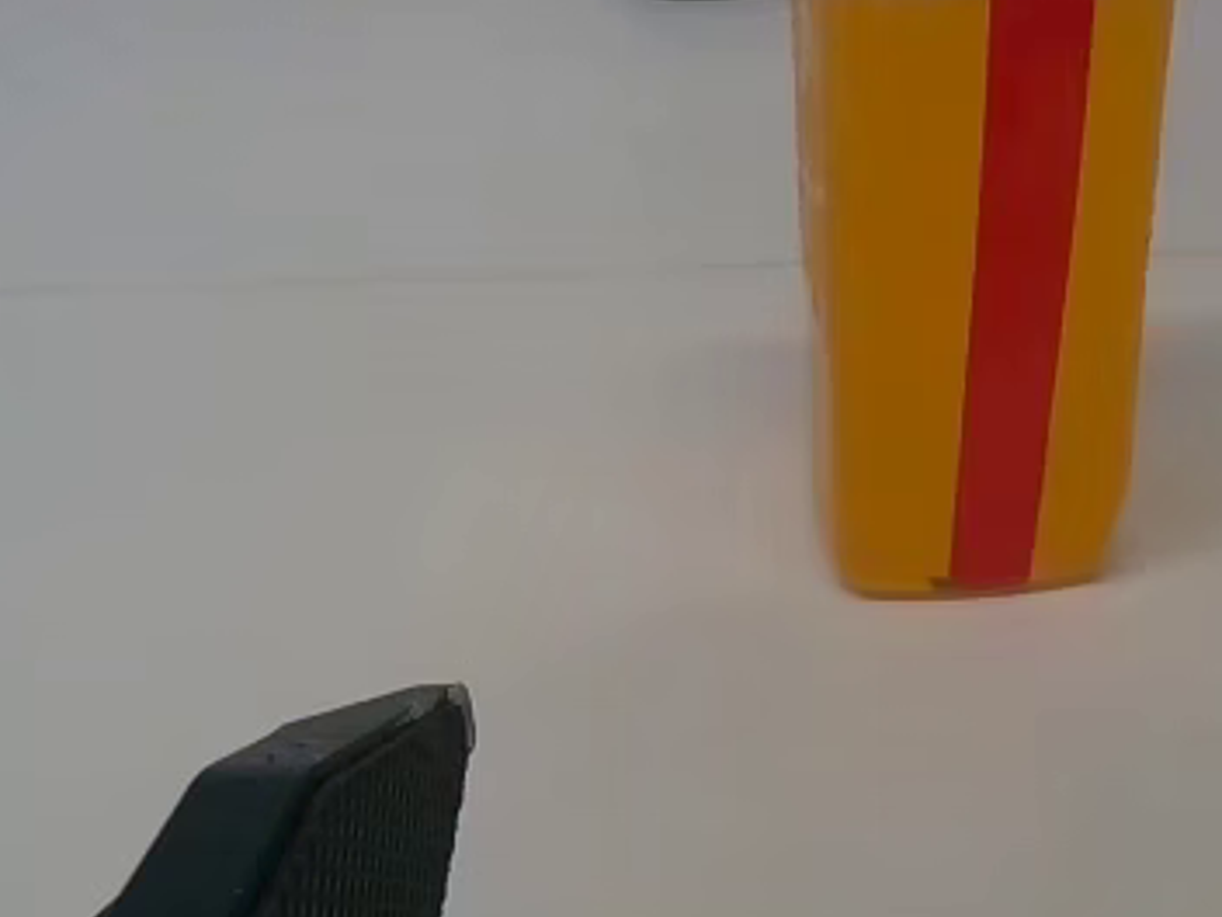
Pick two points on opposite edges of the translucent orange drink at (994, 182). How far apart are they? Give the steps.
Physical size: about 4.5 cm
Edges: (800, 173), (1153, 190)
Apparent size = sqrt((1153 - 800)^2 + (190 - 173)^2) = 353 px
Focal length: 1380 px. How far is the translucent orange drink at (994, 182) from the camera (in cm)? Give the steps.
Depth = focal length * physical size / apparent size = 1380 * 4.5 / 353 = 17.6 cm
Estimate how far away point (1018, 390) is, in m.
0.184
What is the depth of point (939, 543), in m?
0.197
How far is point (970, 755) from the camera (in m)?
0.172
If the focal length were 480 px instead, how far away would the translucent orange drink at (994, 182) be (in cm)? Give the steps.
Depth = focal length * physical size / apparent size = 480 * 4.5 / 353 = 6.1 cm
